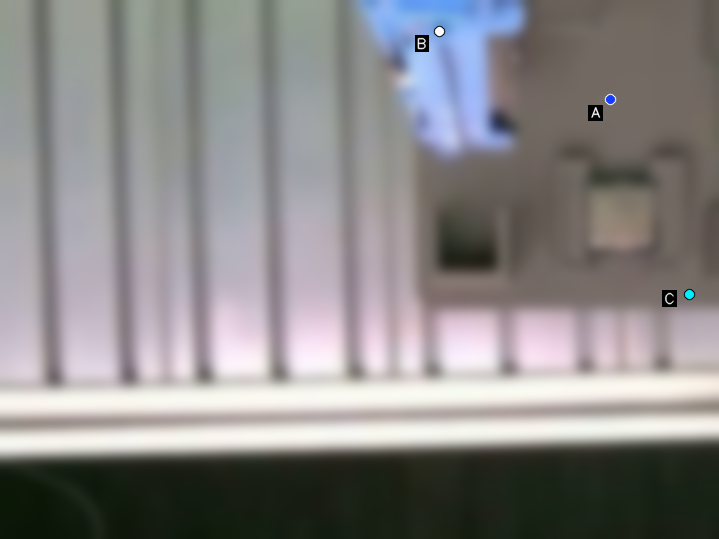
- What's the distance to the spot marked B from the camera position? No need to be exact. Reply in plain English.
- The scene depth at the spot marked B is 15 centimeters.
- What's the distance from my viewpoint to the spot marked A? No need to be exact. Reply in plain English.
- The camera sees the spot marked A at a depth of 46 centimeters.
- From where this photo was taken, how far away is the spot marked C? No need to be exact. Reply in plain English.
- The spot marked C lies at roughly 45 centimeters from the camera.
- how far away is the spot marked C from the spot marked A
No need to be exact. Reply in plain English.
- Measured in 3D, the distance from the spot marked A to the spot marked C is 11 centimeters.
